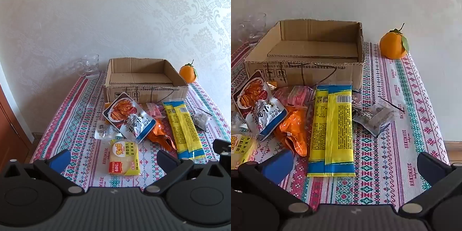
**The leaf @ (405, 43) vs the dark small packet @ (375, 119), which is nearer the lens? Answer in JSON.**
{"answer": "dark small packet"}

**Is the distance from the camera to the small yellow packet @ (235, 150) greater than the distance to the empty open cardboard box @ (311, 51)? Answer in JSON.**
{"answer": false}

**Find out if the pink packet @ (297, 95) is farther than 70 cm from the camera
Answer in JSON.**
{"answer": false}

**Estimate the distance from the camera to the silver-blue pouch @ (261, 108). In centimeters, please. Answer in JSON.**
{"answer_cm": 31.0}

